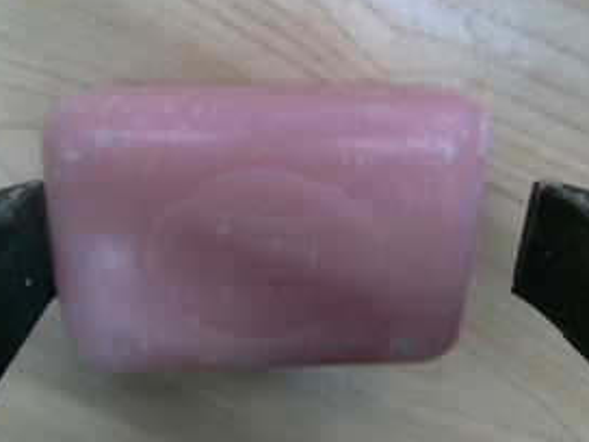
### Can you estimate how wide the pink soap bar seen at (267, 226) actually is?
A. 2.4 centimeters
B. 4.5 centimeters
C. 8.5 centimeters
B.

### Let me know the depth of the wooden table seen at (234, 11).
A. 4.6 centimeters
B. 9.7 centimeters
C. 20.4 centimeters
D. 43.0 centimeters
B.

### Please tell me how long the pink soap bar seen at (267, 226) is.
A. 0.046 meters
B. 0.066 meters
B.

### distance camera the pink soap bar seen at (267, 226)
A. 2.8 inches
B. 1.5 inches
A.

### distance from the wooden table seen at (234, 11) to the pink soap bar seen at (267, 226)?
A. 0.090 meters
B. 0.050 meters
B.

